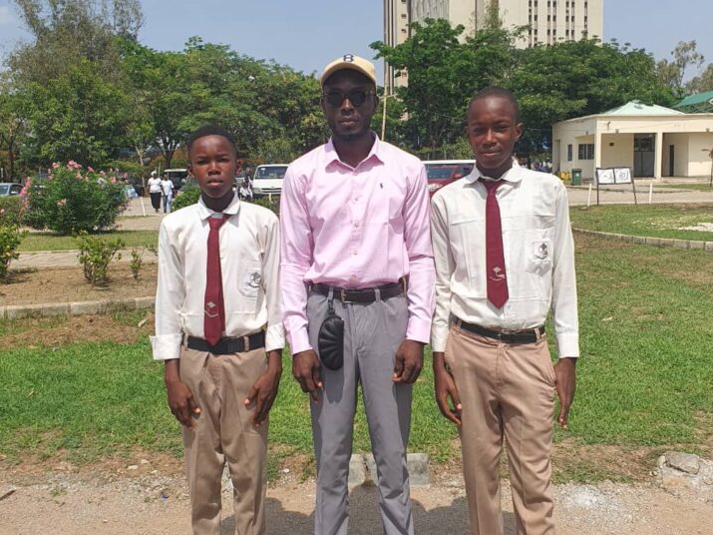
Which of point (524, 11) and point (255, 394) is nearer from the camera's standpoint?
point (255, 394)

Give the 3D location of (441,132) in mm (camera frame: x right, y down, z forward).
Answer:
(5168, -8238, 43371)

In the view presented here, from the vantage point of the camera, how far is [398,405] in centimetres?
264

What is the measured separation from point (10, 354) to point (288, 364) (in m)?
2.42

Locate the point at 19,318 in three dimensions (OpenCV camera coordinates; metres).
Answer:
(-3.48, 0.53, 7.35)

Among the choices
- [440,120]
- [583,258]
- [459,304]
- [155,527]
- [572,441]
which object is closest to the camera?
[459,304]

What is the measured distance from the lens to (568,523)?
10.9ft

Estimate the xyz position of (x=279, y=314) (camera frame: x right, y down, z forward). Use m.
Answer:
(-0.30, 0.18, 2.75)

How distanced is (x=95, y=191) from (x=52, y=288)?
7.96 m

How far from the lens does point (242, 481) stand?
2.78 metres

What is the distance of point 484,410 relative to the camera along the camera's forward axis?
8.79 feet

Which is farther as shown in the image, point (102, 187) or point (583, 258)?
point (102, 187)

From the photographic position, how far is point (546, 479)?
2605 mm

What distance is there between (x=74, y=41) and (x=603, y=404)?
4321cm

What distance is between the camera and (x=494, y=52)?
4118cm

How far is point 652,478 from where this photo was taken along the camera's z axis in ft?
12.2

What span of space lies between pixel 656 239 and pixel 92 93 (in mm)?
28701

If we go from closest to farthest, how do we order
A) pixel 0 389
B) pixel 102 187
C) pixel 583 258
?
pixel 0 389, pixel 583 258, pixel 102 187

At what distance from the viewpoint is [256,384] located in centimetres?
272

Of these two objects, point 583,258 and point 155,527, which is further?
point 583,258

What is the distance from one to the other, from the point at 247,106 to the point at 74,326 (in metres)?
34.8

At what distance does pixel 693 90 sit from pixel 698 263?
70533 mm

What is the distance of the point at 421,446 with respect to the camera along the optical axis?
13.4 feet
